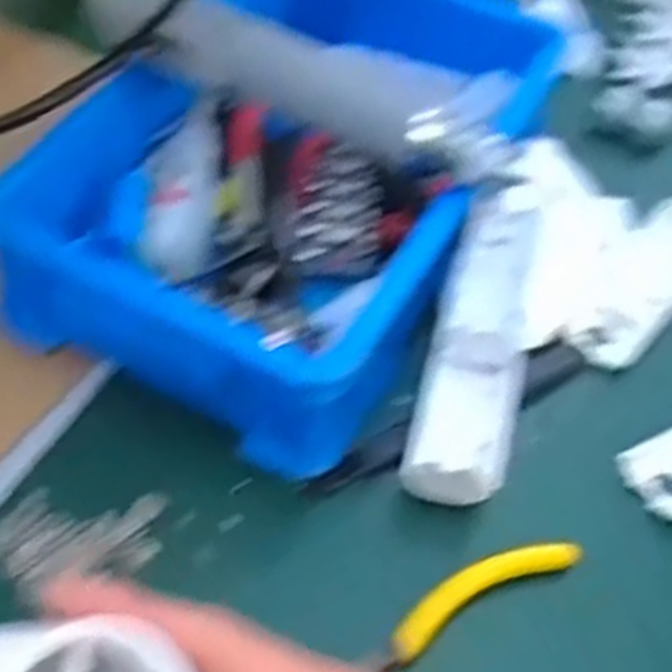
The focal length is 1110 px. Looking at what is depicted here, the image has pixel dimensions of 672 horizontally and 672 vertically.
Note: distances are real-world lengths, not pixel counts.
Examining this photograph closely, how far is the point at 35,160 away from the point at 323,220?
4.98 inches

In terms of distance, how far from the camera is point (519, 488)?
1.485ft

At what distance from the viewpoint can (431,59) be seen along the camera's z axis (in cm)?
56.7

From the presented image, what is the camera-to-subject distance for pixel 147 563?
420mm

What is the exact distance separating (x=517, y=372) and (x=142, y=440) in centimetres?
16.0

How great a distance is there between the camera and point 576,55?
2.065 feet

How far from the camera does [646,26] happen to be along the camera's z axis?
0.662 meters

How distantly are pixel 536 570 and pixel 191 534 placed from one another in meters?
0.135

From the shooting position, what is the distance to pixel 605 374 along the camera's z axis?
1.616 ft

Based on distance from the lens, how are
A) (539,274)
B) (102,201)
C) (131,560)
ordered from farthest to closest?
(539,274)
(102,201)
(131,560)

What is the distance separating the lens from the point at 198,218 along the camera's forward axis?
1.660 feet

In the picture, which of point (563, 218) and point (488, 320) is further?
point (563, 218)

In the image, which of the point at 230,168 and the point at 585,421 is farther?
the point at 230,168

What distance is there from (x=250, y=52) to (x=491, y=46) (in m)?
0.141

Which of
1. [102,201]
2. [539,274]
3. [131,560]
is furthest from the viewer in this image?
[539,274]

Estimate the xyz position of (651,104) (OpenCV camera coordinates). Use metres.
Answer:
(0.169, -0.124, 0.607)

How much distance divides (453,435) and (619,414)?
88 millimetres

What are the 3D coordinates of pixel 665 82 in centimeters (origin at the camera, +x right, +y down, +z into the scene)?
(18.5, -14.2, 63.7)

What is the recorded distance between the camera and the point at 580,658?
423 mm

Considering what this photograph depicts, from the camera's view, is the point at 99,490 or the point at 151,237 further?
the point at 151,237

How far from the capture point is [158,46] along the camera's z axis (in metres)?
0.463

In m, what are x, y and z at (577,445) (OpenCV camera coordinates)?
(0.102, 0.046, 0.467)

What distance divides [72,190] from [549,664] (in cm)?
26.9
